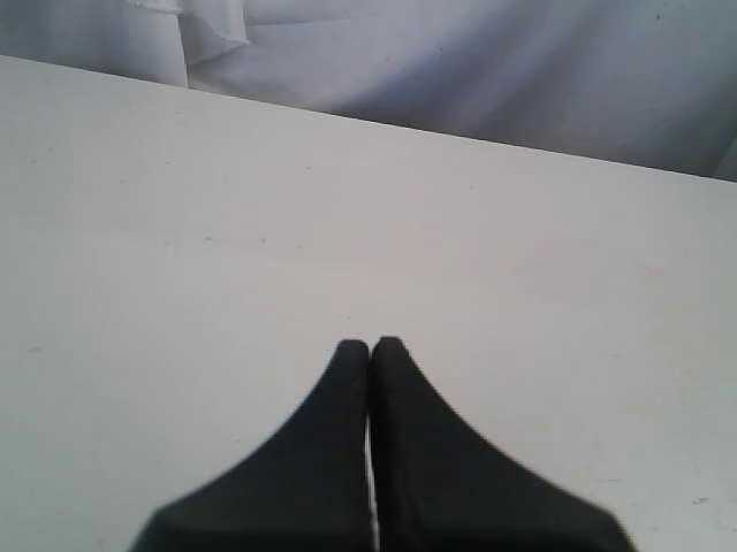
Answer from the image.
I'd like to know how much farther the surface at (510, 323) is than the surface at (706, 446) from where the camera is. (Unit: inches)
2.7 inches
The surface at (640, 246): more than 30 inches from the lens or not? Reply YES or NO.
NO
Tell me: the surface at (167, 326) or the surface at (542, 93), which is nearer the camera?
The surface at (167, 326)
